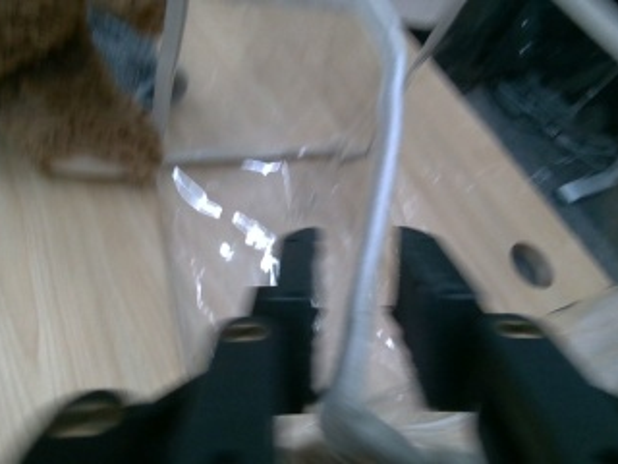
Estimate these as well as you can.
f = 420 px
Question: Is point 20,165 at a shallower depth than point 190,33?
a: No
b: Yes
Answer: b: Yes

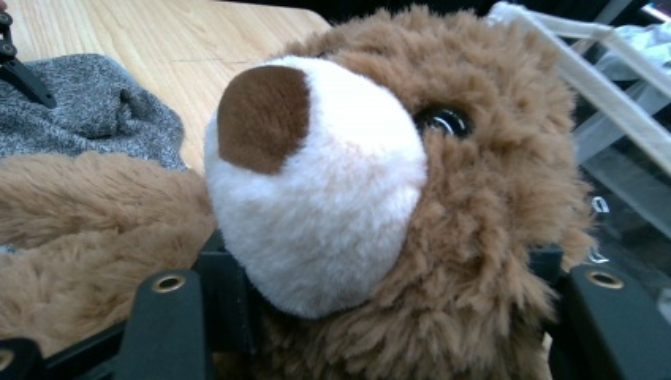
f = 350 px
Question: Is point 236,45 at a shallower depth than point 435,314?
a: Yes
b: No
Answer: b: No

